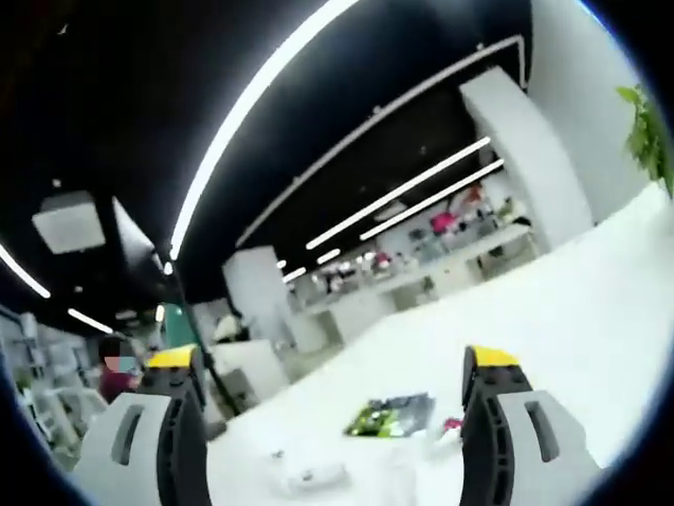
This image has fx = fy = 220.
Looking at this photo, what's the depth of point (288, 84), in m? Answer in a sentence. As far as I can tell, point (288, 84) is 1.67 m from the camera.
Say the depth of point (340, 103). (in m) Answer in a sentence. Along the camera's viewing axis, point (340, 103) is 2.09 m out.
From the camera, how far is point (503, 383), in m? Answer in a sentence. Point (503, 383) lies at roughly 0.06 m from the camera.
